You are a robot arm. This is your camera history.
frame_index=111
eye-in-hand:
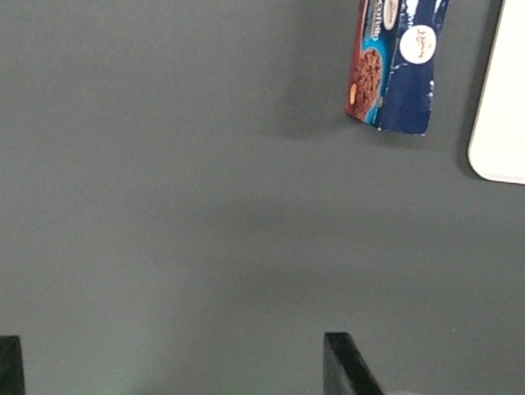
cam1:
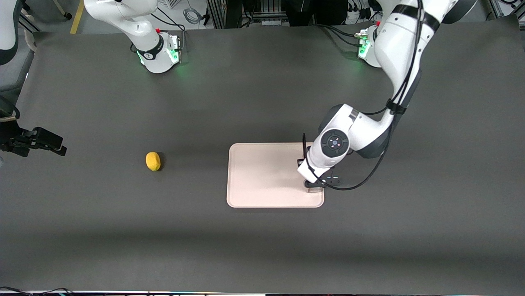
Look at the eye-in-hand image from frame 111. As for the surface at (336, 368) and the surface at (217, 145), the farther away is the surface at (217, 145).
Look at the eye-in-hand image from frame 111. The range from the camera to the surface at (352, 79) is 21 inches.
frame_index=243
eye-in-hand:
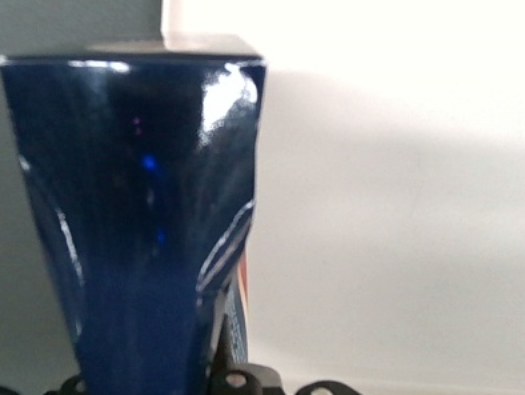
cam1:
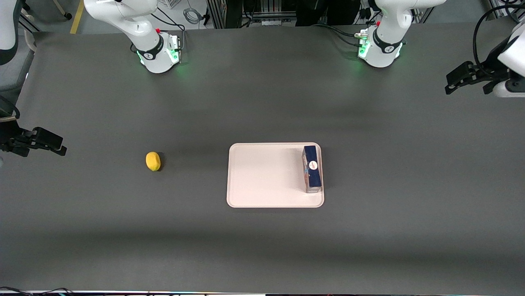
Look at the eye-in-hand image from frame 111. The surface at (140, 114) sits 21 inches from the camera.
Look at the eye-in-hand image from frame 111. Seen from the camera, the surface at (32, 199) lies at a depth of 22 inches.
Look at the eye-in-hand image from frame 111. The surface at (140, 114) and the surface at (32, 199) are 6 inches apart.
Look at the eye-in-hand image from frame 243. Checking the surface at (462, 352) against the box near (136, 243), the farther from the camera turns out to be the surface at (462, 352).
